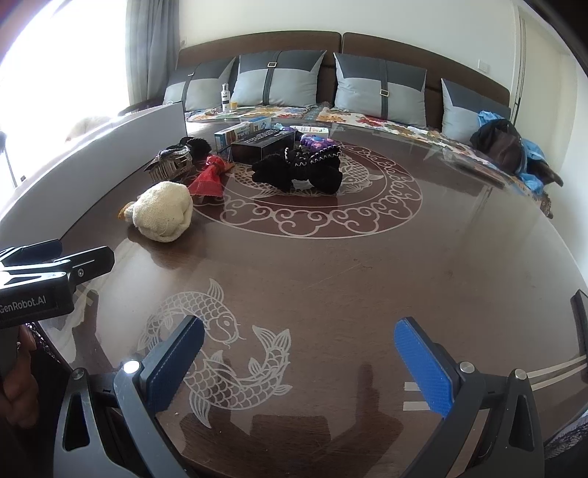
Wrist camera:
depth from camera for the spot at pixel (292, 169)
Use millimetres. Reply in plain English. In this image, the depth of the spot at pixel (292, 169) is roughly 245 millimetres.
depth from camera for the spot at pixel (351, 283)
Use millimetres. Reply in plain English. In this image, the depth of the spot at pixel (351, 283) is roughly 172 millimetres.
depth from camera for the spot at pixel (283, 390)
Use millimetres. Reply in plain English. In this image, the depth of the spot at pixel (283, 390) is roughly 114 millimetres.
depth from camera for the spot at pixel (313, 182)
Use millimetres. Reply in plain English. In this image, the depth of the spot at pixel (313, 182) is roughly 256 millimetres.
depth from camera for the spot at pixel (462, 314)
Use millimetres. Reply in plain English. In this image, the depth of the spot at pixel (462, 314) is roughly 149 millimetres.
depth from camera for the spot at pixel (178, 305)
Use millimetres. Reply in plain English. In this image, the depth of the spot at pixel (178, 305) is roughly 150 millimetres.
